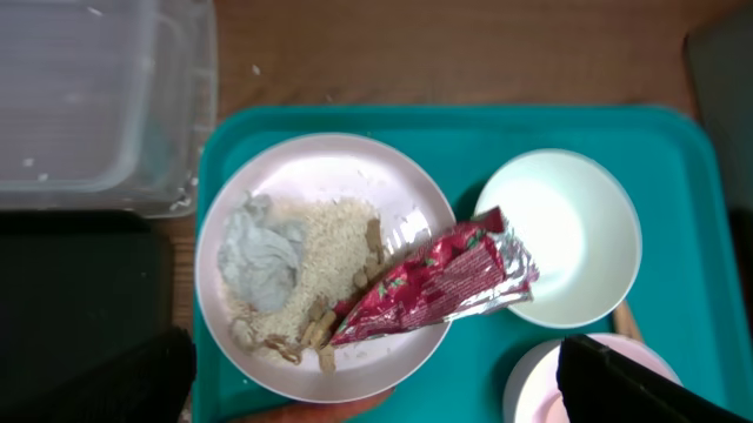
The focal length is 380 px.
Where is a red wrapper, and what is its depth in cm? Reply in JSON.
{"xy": [468, 274], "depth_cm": 20.6}
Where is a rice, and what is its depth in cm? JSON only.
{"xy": [335, 250], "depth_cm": 27.7}
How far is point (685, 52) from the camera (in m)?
0.347
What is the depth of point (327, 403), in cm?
25.6
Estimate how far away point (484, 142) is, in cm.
31.4
